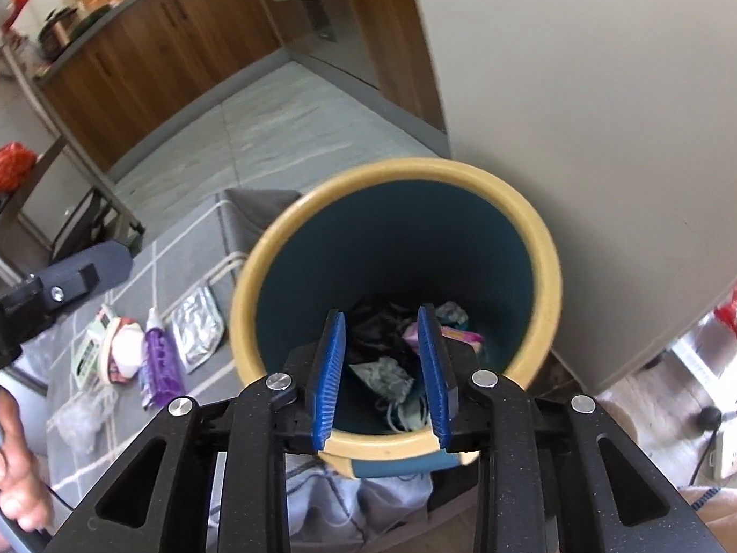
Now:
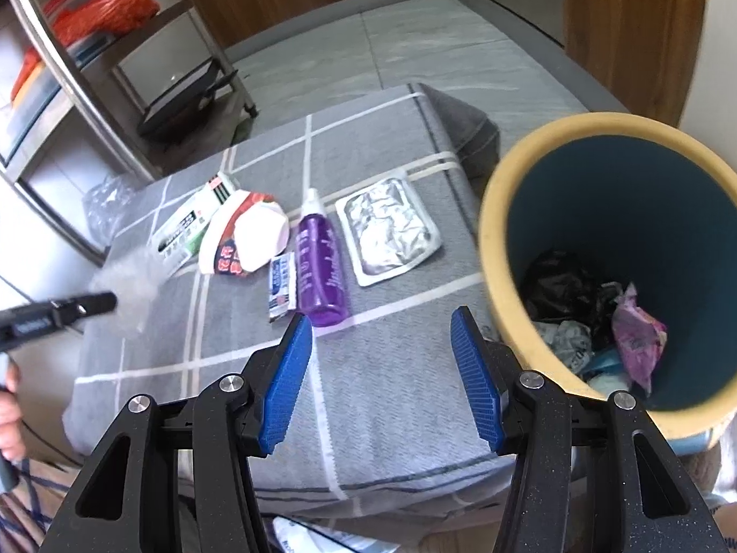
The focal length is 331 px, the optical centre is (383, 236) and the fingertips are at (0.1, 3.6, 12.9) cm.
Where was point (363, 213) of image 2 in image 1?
[182, 320]
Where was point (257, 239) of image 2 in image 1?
[126, 354]
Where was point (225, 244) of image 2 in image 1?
[111, 361]
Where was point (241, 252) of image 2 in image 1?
[119, 365]
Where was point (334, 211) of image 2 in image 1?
[170, 320]
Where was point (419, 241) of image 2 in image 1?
[212, 333]
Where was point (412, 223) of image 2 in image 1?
[208, 320]
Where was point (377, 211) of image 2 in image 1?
[188, 316]
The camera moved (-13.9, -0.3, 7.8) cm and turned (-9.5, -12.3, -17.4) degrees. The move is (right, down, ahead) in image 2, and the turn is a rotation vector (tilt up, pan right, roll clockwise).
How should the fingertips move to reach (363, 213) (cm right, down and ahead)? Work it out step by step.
Match in image 1: (182, 320)
Lens distortion: too large to triangulate
Estimated depth ≈ 26.8 cm
Right of the camera = (x - centre x) · depth / focal length = (363 - 383) · 26.8 / 331 = -1.6 cm
Down from the camera = (y - centre y) · depth / focal length = (213 - 236) · 26.8 / 331 = -1.9 cm
Offset = (right, down, depth) - fingertips = (-1.6, -1.9, 26.8) - (0.1, 3.6, 12.9) = (-1.7, -5.5, 13.9) cm
Between the fingers? no
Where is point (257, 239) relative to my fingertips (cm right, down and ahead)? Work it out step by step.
Match in image 1: (126, 354)
Lens distortion: too large to triangulate
Estimated depth ≈ 26.9 cm
Right of the camera ≈ -10.8 cm
Down from the camera ≈ 0.3 cm
Offset = (right, down, depth) - fingertips = (-10.8, 0.3, 26.9) - (0.1, 3.6, 12.9) = (-10.9, -3.3, 14.0) cm
Between the fingers? no
